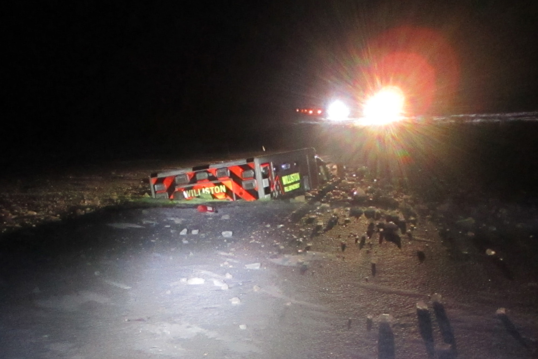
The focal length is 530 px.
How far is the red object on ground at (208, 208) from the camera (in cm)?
831.2
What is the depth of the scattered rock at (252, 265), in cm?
606.6
